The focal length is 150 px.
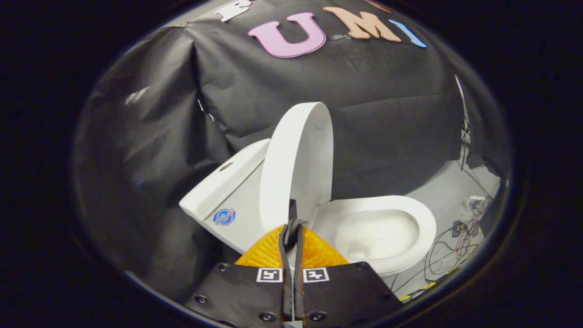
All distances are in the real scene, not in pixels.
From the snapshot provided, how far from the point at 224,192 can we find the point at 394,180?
0.853m

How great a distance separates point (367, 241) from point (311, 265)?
1.626 feet

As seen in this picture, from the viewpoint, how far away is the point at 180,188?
14.89 inches

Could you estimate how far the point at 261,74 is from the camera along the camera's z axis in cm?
47.3

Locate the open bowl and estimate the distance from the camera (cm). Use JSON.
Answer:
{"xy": [380, 232], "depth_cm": 40.8}

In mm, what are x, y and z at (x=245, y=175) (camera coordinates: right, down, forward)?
(-117, 15, 337)

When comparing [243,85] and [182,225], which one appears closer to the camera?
[182,225]

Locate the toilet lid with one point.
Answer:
(298, 161)

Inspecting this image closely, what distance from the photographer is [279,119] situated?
59.6cm

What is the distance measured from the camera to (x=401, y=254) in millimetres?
255

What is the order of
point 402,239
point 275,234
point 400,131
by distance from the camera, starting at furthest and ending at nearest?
1. point 400,131
2. point 402,239
3. point 275,234

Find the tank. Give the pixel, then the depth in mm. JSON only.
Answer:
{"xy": [227, 182], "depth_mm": 294}

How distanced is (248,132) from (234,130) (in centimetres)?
6.8

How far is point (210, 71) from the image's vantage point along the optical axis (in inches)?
17.20

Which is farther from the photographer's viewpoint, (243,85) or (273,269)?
(243,85)

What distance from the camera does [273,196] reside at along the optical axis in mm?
128

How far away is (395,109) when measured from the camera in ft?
1.657

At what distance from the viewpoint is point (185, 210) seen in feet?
0.845

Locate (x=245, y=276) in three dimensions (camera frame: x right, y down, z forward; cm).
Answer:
(-2.7, 6.6, 5.8)

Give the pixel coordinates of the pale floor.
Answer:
[448, 191]

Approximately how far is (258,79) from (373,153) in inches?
25.13
